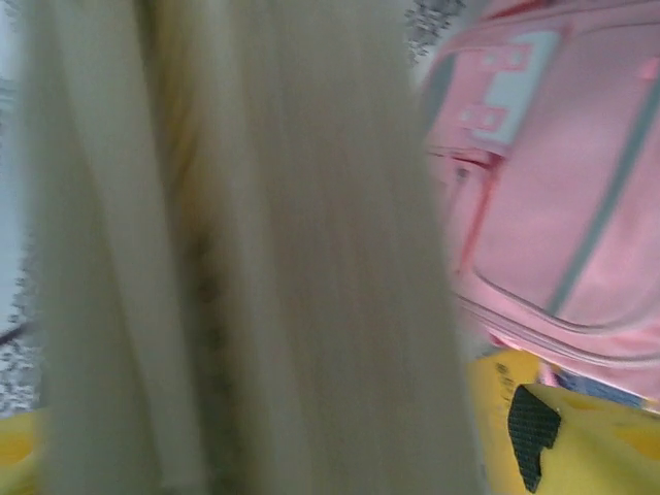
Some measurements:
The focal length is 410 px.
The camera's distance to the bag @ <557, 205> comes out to 30.3 centimeters.
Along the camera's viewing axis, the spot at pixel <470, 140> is 40.2 centimeters out.
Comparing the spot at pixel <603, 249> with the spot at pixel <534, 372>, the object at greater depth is the spot at pixel <534, 372>.
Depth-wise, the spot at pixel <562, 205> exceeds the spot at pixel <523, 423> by 21.1 centimeters.
